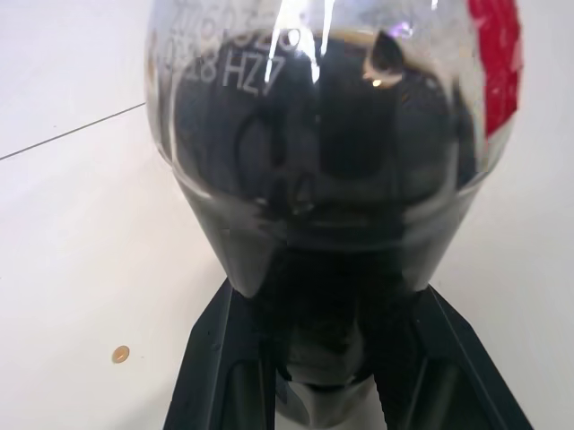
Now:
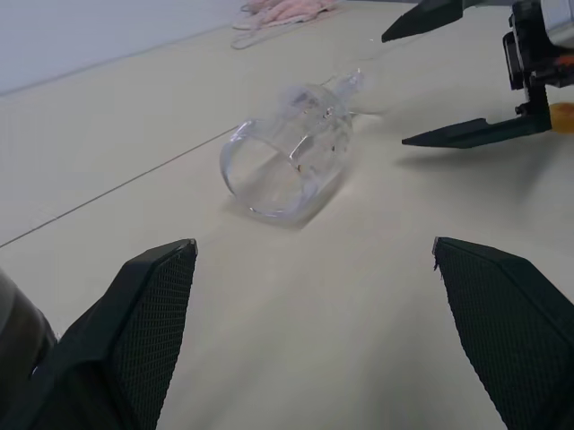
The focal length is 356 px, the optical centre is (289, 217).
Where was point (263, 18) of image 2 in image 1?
out of view
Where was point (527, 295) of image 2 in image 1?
on the gripper
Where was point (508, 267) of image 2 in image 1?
on the gripper
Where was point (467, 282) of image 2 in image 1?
on the gripper
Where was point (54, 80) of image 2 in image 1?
out of view
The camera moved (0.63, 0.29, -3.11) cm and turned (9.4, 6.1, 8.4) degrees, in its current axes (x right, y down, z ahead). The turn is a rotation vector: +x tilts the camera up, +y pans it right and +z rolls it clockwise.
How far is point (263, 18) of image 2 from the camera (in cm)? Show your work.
Same point in image 1: out of view, so can't triangulate
Estimated depth ≈ 73.2 cm
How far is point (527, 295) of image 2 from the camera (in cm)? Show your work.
Same point in image 1: it moves with the camera, so can't triangulate
Estimated depth ≈ 6.6 cm
